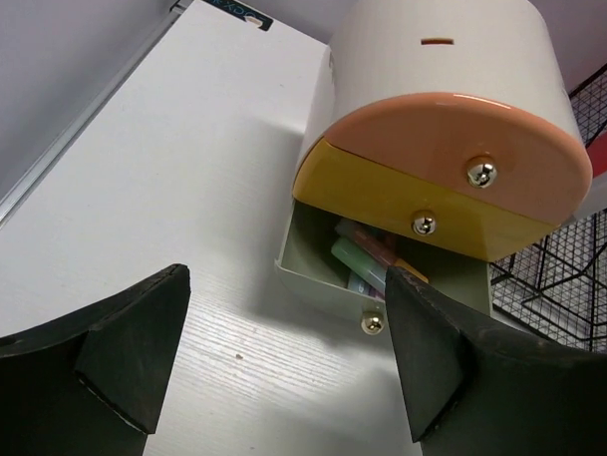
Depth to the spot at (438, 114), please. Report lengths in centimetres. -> I'd say 25.3 cm.
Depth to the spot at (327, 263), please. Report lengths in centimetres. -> I'd say 41.3 cm.
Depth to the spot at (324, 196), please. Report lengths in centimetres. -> I'd say 33.9 cm.
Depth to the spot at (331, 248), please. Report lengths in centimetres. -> I'd say 41.5 cm.
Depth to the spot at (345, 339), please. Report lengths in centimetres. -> I'd say 41.6 cm.
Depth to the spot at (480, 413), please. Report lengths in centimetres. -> I'd say 7.0 cm.
